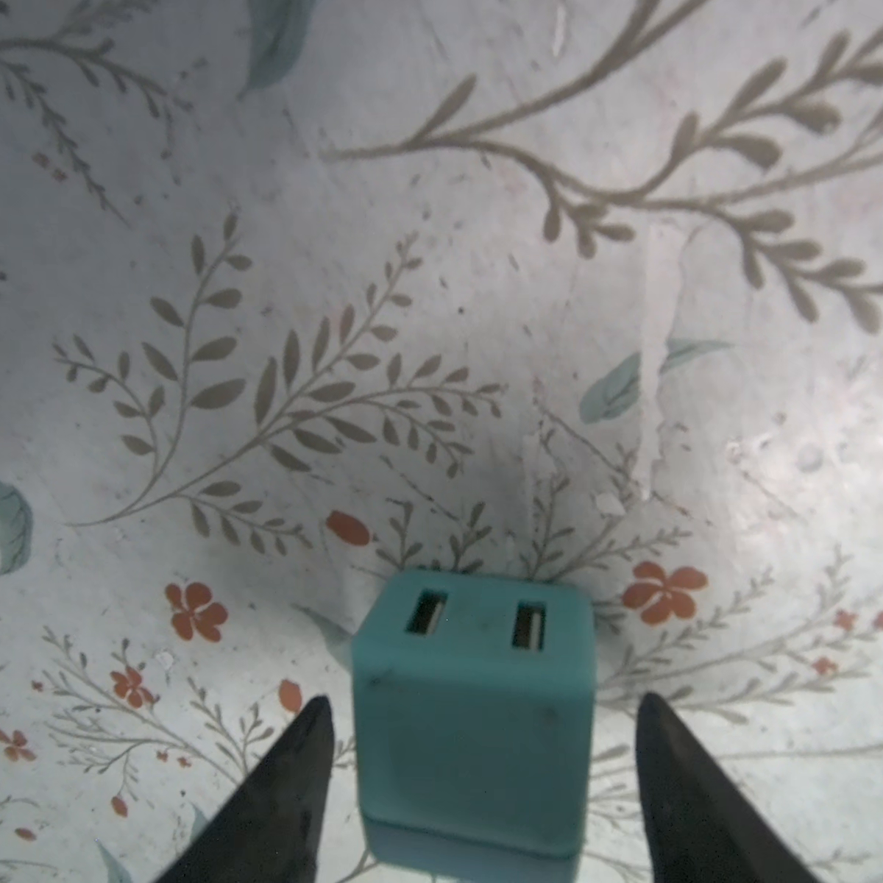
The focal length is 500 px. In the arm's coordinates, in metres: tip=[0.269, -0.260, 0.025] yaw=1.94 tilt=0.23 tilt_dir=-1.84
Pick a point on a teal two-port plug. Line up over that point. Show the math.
Teal two-port plug: at (474, 651)
Where the gripper would land: (478, 728)
Gap right in the image ≈ 0.000 m
Gap up in the image ≈ 0.022 m
Image right, in the arm's axes = (cos(yaw), sin(yaw)) = (cos(1.94), sin(1.94)) = (-0.361, 0.933)
Image up, in the arm's axes = (-sin(yaw), cos(yaw)) = (-0.933, -0.361)
Move = gap right × image right + gap up × image up = 0.000 × (-0.361, 0.933) + 0.022 × (-0.933, -0.361) = (-0.021, -0.008) m
New position = tip + move = (0.269, -0.260) + (-0.021, -0.008) = (0.248, -0.268) m
Length of the move = √((-0.021)² + (-0.008)²) = 0.022 m
Lined up before the move (within 0.02 m)? 0.022 ≥ 0.02, so no
